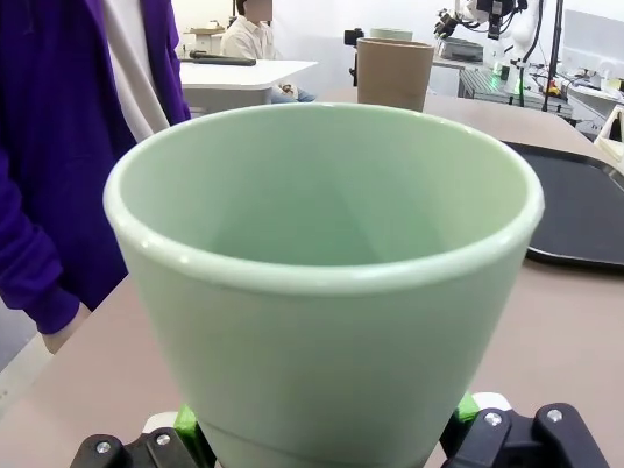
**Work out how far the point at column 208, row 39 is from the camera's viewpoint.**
The camera is separated from the point at column 208, row 39 by 136.1 inches.

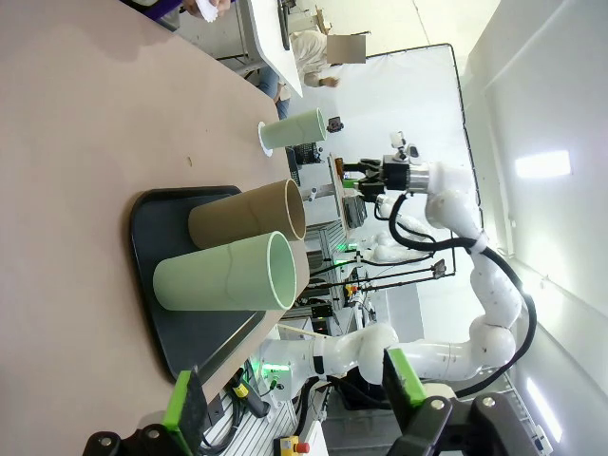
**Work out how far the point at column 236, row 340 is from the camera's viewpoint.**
The camera is separated from the point at column 236, row 340 by 21.7 inches.

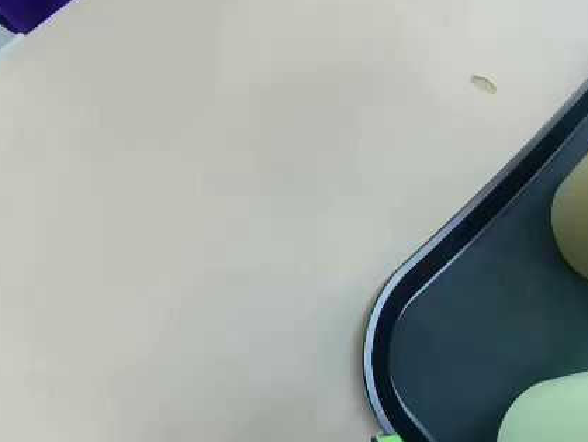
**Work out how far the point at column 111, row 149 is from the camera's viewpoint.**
The camera is separated from the point at column 111, row 149 by 10.4 inches.

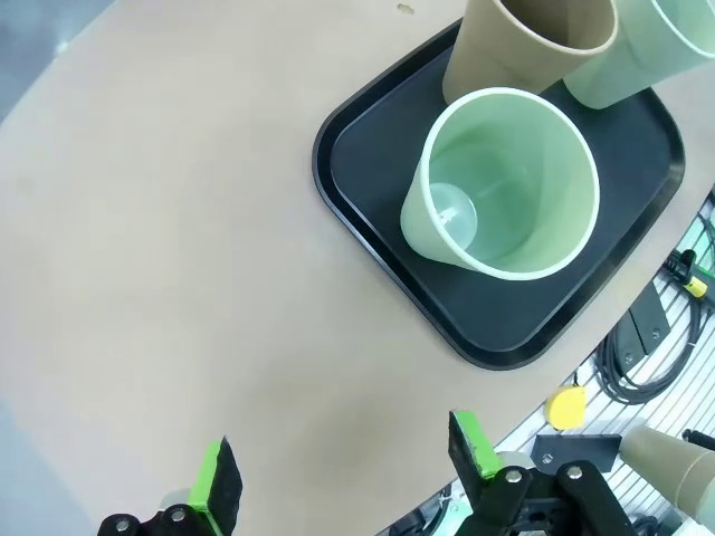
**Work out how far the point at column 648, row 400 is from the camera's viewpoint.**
The camera is separated from the point at column 648, row 400 by 18.6 inches.

